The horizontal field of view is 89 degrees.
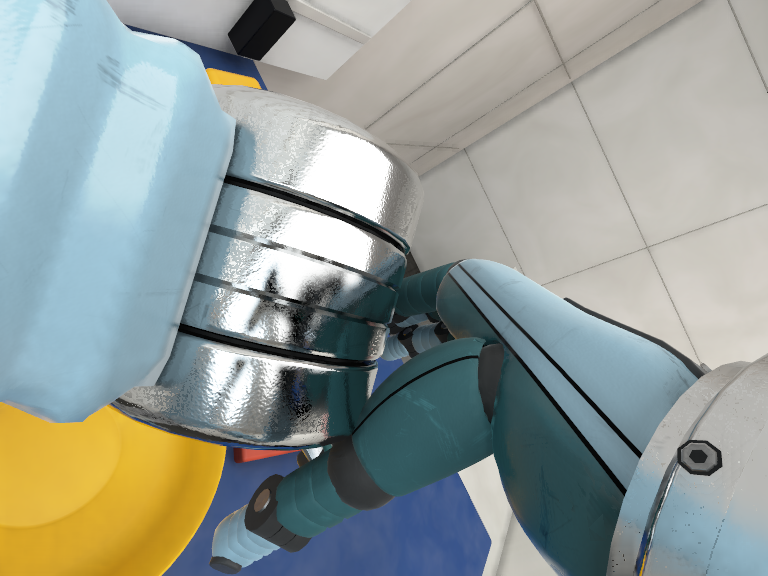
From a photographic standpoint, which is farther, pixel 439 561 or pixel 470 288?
pixel 439 561

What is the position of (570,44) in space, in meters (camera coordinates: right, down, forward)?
(0.650, -0.848, 1.369)

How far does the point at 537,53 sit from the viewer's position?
1.297 m

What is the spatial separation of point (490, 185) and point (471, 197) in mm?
127

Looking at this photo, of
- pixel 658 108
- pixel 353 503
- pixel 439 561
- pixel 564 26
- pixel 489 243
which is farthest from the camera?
pixel 489 243

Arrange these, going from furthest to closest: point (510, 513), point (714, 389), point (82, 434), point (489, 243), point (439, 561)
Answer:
point (489, 243) → point (510, 513) → point (439, 561) → point (82, 434) → point (714, 389)

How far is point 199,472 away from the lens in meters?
0.286

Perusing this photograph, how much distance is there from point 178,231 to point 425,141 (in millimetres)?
1763

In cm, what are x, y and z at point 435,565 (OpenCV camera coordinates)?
(6.6, 35.3, 50.1)

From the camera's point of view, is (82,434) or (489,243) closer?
(82,434)

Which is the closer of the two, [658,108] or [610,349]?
[610,349]

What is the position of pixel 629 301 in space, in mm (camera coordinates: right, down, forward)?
(1289, 71, 2065)

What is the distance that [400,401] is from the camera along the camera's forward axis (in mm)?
82

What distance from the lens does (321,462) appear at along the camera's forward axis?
0.313 feet

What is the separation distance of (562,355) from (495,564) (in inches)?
81.32

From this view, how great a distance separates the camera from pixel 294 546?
3.94 inches

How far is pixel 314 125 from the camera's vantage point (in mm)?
73

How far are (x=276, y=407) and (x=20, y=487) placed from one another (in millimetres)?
277

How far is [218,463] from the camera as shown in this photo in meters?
0.286

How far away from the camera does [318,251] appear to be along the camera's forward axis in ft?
0.244

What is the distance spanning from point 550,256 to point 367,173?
2311 mm

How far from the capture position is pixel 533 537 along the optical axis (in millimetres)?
64

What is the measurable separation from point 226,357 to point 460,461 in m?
0.050
